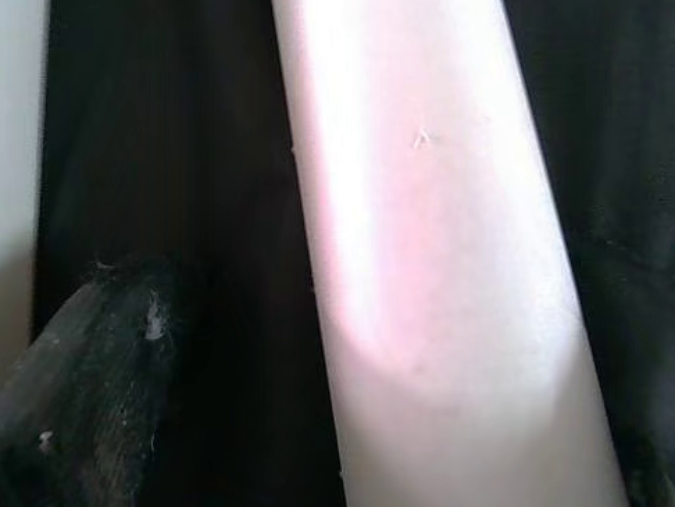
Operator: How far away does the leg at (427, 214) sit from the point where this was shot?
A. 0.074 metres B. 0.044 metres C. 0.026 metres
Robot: A
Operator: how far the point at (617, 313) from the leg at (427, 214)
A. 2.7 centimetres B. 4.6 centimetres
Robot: A
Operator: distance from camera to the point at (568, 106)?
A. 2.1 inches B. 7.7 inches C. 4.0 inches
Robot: C
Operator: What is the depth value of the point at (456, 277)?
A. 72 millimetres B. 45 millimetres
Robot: A
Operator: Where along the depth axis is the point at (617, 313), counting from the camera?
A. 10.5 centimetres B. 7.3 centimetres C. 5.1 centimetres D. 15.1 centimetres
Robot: B
